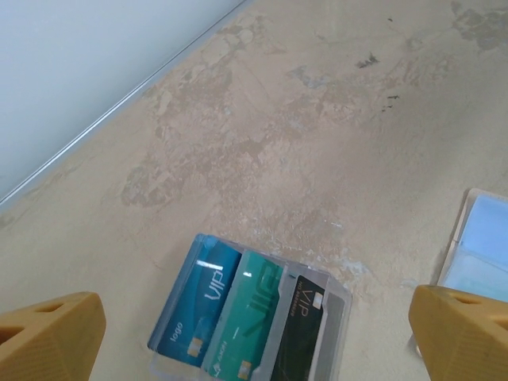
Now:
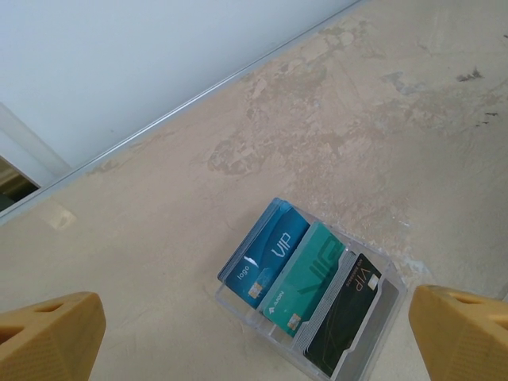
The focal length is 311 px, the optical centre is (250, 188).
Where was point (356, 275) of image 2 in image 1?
[299, 300]
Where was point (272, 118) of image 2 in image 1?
[184, 134]
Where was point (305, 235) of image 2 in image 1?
[239, 267]
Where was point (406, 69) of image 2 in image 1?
[309, 62]
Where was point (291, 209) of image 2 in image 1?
[218, 242]
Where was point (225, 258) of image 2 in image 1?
[159, 305]
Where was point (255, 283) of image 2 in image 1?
[194, 339]
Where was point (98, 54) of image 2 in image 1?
out of view
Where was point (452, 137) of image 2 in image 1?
[364, 126]
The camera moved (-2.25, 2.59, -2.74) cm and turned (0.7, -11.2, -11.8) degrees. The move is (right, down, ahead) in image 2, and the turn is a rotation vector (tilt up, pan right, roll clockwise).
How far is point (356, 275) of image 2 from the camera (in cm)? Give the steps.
Match in image 1: (299, 300)
Lens distortion: small
With the camera's turn undone = (299, 300) rotated by (-0.7, 11.2, 11.8) degrees = (338, 324)
Parallax in y = 324 - 275 = 49 px
Pixels from centre = 324 - 188 = 136 px
Depth = (focal length * move down - pixels from centre * move ahead) / parallax = (311 * 2.59 - 136 * (-2.74)) / 49 = (805.49 - (-372.64)) / 49 = 1178.13 / 49 = 24.0 cm
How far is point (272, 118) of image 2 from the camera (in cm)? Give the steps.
Match in image 1: (184, 134)
Lens distortion: small
With the camera's turn undone = (184, 134) rotated by (-0.7, 11.2, 11.8) degrees = (257, 133)
Parallax in x = 257 - 272 = -15 px
Pixels from centre = 257 - 250 = 7 px
Depth = (focal length * move right - pixels from centre * move ahead) / parallax = (311 * (-2.25) - 7 * (-2.74)) / (-15) = (-699.75 - (-19.18)) / (-15) = -680.57 / (-15) = 45.4 cm
